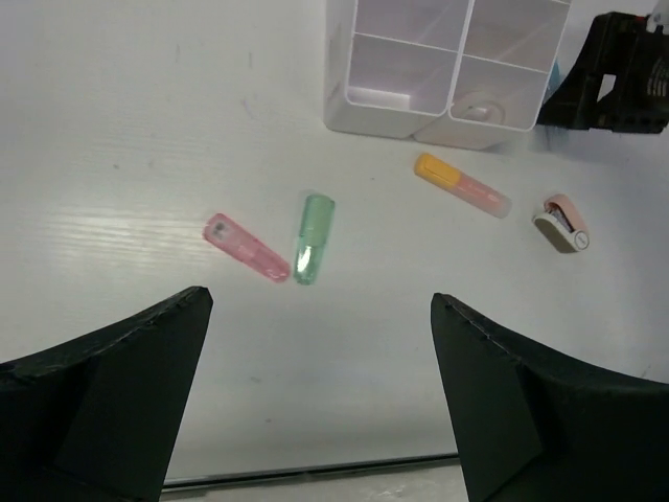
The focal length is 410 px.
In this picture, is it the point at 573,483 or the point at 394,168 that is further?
the point at 394,168

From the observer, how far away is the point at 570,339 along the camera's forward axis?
47.8 cm

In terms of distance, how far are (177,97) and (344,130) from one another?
15.4cm

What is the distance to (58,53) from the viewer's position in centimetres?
33.5

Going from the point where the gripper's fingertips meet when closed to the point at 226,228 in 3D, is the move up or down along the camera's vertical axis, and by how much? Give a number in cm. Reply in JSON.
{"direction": "up", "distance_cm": 3.9}

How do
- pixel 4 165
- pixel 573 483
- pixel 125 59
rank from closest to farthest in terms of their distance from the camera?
pixel 573 483 → pixel 4 165 → pixel 125 59

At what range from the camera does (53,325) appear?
1.075 feet

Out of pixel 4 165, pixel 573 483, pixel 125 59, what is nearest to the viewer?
pixel 573 483

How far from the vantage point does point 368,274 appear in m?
0.41

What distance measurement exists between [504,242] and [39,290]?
1.465 ft

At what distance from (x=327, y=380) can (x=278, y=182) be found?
19.3 cm

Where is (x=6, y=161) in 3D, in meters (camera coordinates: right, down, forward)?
(-0.260, -0.074, 0.322)

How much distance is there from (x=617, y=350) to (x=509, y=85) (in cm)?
35.0

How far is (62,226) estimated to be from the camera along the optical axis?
0.33 metres

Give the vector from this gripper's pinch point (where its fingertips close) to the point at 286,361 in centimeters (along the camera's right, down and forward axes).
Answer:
(-3.8, 8.2, 23.2)

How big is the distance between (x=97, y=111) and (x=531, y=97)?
0.39 metres

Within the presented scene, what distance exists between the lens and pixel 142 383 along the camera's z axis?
0.10 metres

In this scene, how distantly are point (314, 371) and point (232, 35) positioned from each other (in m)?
0.32

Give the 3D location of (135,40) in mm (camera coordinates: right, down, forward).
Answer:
(-173, -186, 352)

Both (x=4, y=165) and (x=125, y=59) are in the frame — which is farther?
(x=125, y=59)

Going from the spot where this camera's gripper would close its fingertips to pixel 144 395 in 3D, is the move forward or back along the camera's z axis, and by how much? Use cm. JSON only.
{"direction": "back", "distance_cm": 4.8}

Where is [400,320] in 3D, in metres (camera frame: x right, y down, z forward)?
(0.067, 0.066, 0.415)

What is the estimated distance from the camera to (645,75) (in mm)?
351

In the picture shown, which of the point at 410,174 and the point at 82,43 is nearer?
the point at 82,43

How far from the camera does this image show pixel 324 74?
0.40m

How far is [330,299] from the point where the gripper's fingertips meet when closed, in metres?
0.25

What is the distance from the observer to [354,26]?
0.31m
